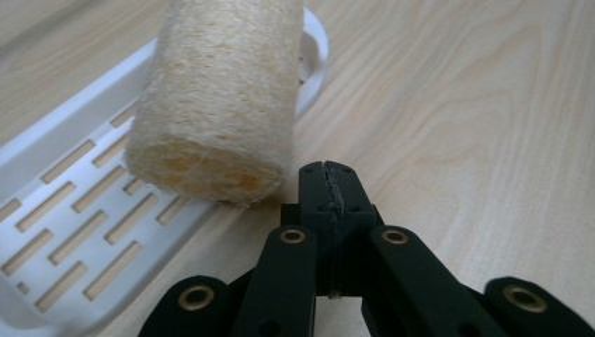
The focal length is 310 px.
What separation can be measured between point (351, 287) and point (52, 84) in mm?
150

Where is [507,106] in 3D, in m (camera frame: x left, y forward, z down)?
(-0.102, 0.146, -0.030)

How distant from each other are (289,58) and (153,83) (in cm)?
4.1

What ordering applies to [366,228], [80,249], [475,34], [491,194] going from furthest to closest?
1. [475,34]
2. [491,194]
3. [80,249]
4. [366,228]

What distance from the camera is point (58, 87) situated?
133 mm

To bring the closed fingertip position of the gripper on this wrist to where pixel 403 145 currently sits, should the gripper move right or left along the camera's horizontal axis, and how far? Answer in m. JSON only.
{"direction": "right", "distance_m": 0.036}

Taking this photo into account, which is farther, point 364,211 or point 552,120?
point 552,120

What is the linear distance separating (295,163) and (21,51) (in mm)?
137

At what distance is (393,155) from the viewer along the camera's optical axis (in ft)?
0.427

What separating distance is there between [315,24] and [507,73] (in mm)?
103

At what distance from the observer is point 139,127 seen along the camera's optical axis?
7.7cm

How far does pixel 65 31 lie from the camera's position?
0.479 feet

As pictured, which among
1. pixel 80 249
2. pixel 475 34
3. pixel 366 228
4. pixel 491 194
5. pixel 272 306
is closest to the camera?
pixel 272 306

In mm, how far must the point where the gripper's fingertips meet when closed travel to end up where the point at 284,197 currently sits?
15

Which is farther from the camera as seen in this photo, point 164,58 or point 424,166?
point 424,166

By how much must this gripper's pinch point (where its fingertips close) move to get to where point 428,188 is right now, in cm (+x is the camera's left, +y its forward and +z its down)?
(-4.4, 1.2, 0.1)

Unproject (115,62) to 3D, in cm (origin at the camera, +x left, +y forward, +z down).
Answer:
(8.5, 14.1, -4.9)

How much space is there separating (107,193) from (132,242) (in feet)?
0.073

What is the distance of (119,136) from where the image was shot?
0.403 feet

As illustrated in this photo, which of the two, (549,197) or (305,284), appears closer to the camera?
(305,284)

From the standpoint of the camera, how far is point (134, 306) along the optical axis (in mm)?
100

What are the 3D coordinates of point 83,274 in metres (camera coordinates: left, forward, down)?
(0.072, 0.102, 0.036)

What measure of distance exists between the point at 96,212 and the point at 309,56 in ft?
0.351

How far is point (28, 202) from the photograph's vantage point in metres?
0.110

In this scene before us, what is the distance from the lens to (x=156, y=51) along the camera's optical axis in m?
0.088

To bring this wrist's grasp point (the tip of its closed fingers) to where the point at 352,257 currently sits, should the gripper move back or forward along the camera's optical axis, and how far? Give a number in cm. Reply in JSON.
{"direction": "back", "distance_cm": 3.7}

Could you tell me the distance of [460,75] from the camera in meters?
0.152
